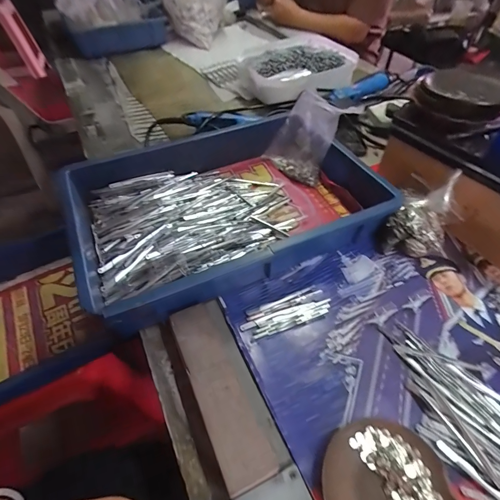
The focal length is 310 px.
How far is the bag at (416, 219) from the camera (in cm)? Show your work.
Edges: (457, 170), (438, 255)
Physical size parallel to the image plane ~ 12.6 cm
Size in the image = sqrt((457 - 438)**2 + (255 - 170)**2) = 87 px
Depth = focal length * physical size / size in the image = 310 * 12.6 / 87 = 44.9 cm
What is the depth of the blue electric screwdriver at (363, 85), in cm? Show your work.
Edges: (331, 101), (392, 75)
Physical size parallel to the image plane ~ 15.8 cm
Size in the image = sqrt((392 - 331)**2 + (101 - 75)**2) = 66 px
Depth = focal length * physical size / size in the image = 310 * 15.8 / 66 = 74.2 cm
